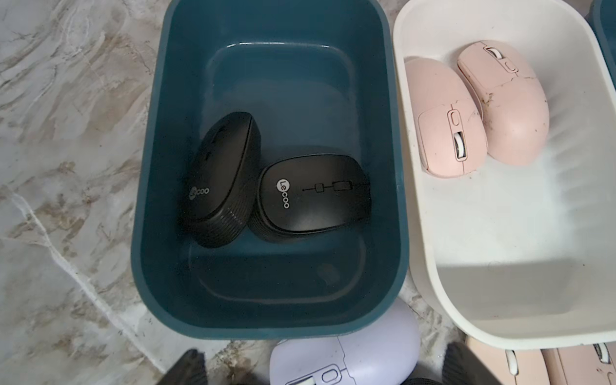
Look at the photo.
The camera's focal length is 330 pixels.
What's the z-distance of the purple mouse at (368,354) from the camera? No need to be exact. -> That's 21cm.
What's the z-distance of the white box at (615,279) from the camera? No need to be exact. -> That's 23cm.
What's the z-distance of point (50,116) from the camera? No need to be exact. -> That's 28cm.
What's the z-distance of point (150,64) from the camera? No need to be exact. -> That's 30cm.
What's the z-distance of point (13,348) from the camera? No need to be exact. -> That's 24cm.
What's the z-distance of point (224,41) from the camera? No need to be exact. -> That's 29cm.
